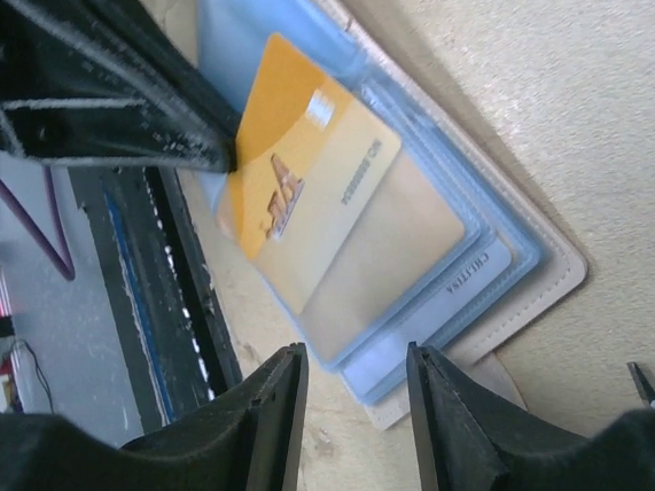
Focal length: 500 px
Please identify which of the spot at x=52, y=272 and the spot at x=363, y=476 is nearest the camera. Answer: The spot at x=363, y=476
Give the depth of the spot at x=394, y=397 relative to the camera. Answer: Around 17.6 centimeters
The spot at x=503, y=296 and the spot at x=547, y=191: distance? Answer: Around 3.1 centimeters
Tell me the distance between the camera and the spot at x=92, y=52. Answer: Around 16.2 centimeters
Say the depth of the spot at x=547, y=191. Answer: Around 12.9 centimeters
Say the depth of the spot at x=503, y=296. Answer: Around 13.7 centimeters
